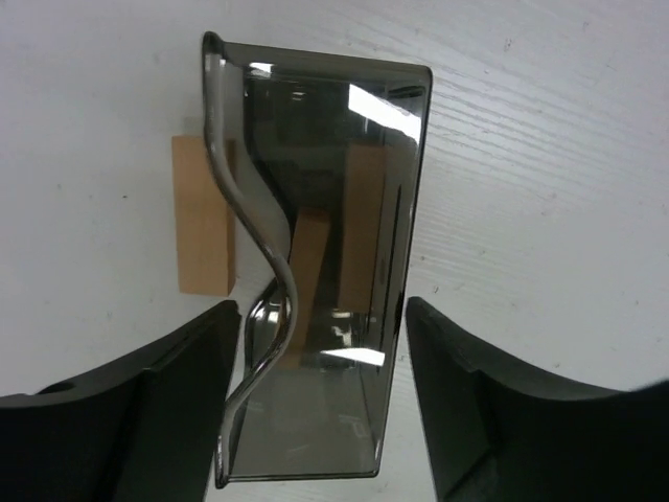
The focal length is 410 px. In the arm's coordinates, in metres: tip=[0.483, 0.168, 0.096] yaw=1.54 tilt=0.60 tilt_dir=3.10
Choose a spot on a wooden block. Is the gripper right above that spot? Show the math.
Wooden block: pixel (202, 214)
Where the gripper would land: (326, 257)
Error right in the image ~ -0.056 m
Error up in the image ~ 0.025 m
Image right, in the arm's axes = (cos(yaw), sin(yaw)) = (cos(1.54), sin(1.54)) = (0.031, 1.000)
Image up, in the arm's axes = (-sin(yaw), cos(yaw)) = (-1.000, 0.031)
Move = error right * image right + error up * image up = -0.056 * (0.031, 1.000) + 0.025 * (-1.000, 0.031) = (-0.027, -0.055) m
New position = tip + move = (0.483, 0.168) + (-0.027, -0.055) = (0.456, 0.113) m
Distance to move = sqrt((-0.027)**2 + (-0.055)**2) = 0.061 m
Lined up (within 0.02 m)? 0.061 >= 0.02, so no
